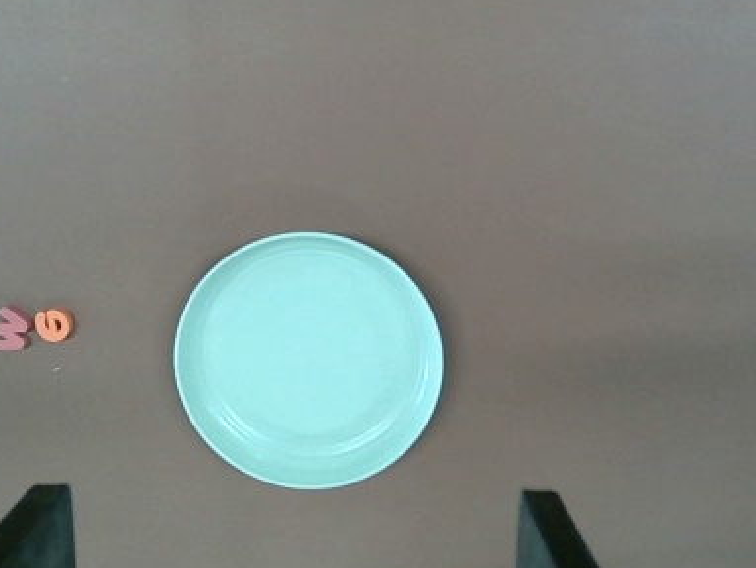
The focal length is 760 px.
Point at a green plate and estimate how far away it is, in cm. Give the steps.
Position in the image: (311, 358)
Opposite edges: (173, 360), (444, 360)
Apparent span = 444 - 173 = 271 px
Physical span ≈ 20.1 cm
Depth = focal length × physical span / apparent span = 760 × 20.1 / 271 = 56.4 cm
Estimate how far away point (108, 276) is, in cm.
57.9
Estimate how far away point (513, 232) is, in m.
0.560
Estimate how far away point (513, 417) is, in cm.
58.5
